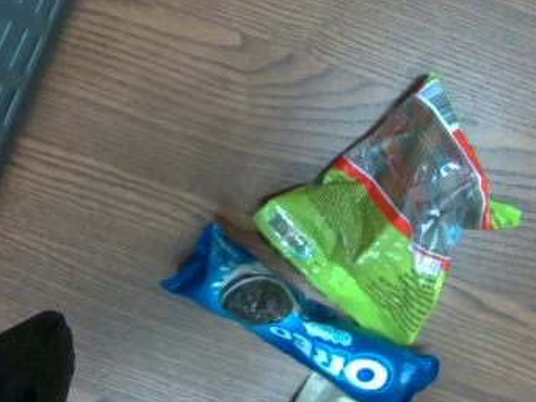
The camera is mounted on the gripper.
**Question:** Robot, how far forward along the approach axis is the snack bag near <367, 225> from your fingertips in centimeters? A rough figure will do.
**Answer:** Roughly 22 cm.

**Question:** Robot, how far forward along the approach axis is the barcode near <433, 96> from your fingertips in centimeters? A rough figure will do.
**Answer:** Roughly 27 cm.

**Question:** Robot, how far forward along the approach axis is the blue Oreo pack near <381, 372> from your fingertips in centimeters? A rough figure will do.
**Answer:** Roughly 17 cm.

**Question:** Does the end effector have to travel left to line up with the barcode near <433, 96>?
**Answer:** No.

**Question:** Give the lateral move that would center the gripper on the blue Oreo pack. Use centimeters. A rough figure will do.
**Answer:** Right: 3 cm.

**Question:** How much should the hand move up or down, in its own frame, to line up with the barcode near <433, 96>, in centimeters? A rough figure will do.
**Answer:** Down: 4 cm.

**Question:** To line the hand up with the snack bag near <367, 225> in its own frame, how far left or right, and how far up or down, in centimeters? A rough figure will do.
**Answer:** Right: 2 cm, then down: 12 cm.

